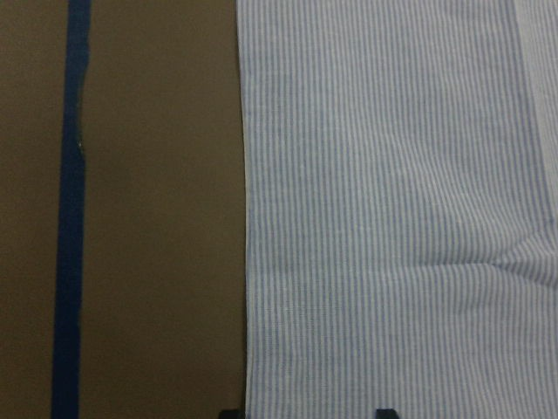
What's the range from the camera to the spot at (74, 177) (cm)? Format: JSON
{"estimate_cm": 16.9}
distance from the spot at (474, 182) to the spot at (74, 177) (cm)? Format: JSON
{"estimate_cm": 17.4}
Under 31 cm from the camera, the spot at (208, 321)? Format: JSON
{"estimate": true}
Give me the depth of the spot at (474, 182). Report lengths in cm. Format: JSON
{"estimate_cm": 18.3}
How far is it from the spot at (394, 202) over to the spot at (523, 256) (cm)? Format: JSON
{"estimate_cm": 6.0}
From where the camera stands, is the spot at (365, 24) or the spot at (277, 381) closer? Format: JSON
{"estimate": "spot at (277, 381)"}
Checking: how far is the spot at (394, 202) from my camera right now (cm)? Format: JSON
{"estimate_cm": 17.7}
